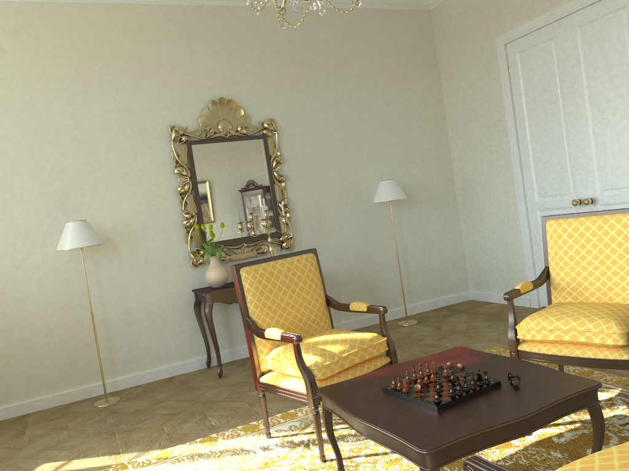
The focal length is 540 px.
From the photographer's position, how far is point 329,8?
5.89 m

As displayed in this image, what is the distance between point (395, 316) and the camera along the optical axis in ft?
20.1

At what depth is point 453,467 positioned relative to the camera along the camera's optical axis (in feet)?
8.71

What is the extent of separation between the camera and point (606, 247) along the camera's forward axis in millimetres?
3198

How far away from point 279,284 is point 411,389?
131cm

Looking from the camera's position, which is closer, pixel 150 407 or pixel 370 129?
pixel 150 407

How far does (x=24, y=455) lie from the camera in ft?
12.0

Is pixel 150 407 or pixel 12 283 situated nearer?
pixel 150 407

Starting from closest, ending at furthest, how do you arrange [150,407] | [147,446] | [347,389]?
[347,389] < [147,446] < [150,407]

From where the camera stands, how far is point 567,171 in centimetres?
509

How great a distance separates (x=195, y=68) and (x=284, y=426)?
350 centimetres

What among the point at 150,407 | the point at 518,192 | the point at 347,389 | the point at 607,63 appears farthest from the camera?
the point at 518,192

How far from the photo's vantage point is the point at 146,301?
5.05 m

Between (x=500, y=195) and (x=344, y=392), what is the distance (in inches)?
159

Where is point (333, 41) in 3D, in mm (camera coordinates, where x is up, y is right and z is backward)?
(2106, 203, -5902)

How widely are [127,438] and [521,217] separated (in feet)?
13.9

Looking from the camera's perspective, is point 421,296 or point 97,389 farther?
point 421,296

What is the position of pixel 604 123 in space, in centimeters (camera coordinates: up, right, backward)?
(96, 249, -468)

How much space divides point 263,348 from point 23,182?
281 cm

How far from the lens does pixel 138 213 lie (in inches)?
198

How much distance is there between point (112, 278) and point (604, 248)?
13.0 feet

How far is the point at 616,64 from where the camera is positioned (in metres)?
4.50

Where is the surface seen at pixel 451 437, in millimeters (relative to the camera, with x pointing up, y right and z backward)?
(-702, 474, -1889)
